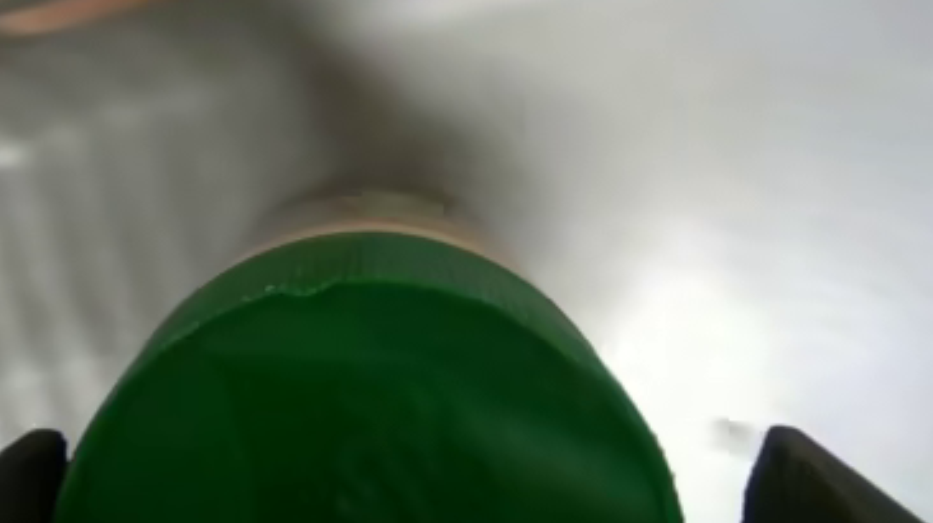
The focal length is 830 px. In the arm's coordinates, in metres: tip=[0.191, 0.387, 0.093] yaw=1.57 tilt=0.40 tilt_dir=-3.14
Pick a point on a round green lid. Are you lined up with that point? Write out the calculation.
Round green lid: at (368, 455)
Where the gripper would land: (358, 482)
Error right in the picture ≈ 0.001 m
Error up in the picture ≈ 0.010 m
Picture right, in the arm's axes = (cos(yaw), sin(yaw)) = (cos(1.57), sin(1.57)) = (0.001, 1.000)
Picture up, in the arm's axes = (-sin(yaw), cos(yaw)) = (-1.000, 0.001)
Move = error right × picture right + error up × picture up = 0.001 × (0.001, 1.000) + 0.010 × (-1.000, 0.001) = (-0.010, 0.001) m
Target = tip + move = (0.191, 0.387) + (-0.010, 0.001) = (0.181, 0.388) m
Length of the move = √((-0.010)² + 0.001²) = 0.010 m
Lined up (within 0.02 m)? 0.010 < 0.02, so yes
